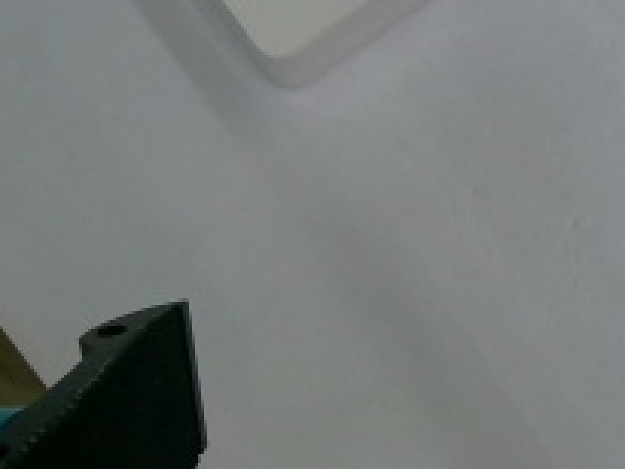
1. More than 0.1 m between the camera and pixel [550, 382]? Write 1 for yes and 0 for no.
1
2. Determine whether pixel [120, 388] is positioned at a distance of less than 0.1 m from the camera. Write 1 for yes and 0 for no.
1
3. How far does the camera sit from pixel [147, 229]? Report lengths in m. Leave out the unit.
0.259
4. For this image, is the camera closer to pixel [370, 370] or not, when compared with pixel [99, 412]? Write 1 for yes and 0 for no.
0
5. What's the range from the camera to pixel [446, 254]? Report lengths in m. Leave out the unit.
0.246
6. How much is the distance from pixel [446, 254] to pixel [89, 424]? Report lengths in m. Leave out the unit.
0.185
